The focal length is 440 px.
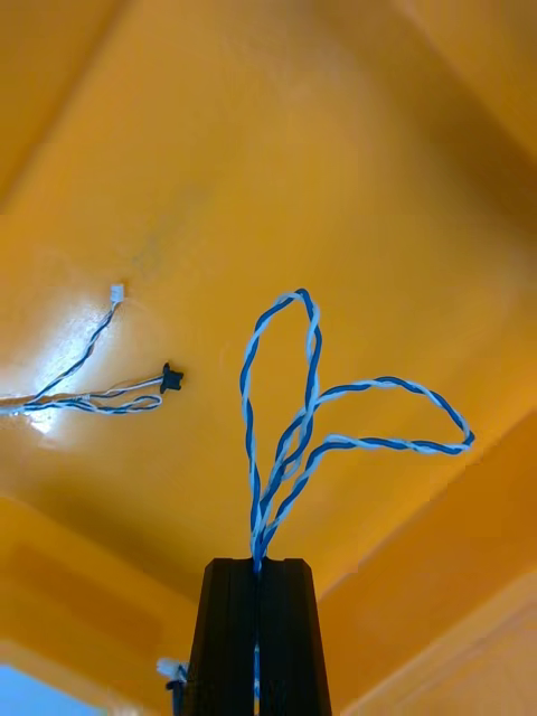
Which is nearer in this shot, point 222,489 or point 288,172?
point 288,172

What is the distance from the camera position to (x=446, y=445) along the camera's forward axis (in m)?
0.24

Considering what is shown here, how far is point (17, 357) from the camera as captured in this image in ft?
0.72

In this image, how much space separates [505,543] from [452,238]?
14.4 cm

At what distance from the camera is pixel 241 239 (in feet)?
0.66

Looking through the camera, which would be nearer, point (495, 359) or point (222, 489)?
point (495, 359)

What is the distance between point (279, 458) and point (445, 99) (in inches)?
7.28

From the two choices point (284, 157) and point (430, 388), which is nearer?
point (284, 157)

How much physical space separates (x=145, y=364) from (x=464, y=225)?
16.5 centimetres

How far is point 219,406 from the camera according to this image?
0.23 meters

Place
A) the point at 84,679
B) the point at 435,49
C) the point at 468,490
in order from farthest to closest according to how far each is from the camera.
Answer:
1. the point at 468,490
2. the point at 84,679
3. the point at 435,49

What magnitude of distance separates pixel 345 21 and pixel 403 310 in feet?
0.40

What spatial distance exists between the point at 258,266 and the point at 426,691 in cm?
22.0

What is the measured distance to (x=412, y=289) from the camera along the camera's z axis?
0.21 meters

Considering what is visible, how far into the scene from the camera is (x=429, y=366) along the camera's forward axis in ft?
0.73

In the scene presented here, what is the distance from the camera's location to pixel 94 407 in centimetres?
22.9

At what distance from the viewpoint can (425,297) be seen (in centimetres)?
21.1

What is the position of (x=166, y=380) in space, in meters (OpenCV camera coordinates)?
(-0.046, 0.012, 0.220)

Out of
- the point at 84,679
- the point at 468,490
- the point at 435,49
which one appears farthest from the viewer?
the point at 468,490

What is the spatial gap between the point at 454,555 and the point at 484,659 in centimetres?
4.5

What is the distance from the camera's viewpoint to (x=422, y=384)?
22.6cm

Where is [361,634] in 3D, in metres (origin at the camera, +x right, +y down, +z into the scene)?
(0.056, 0.150, 0.236)

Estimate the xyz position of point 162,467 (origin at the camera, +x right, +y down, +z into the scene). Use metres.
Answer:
(-0.053, 0.060, 0.242)
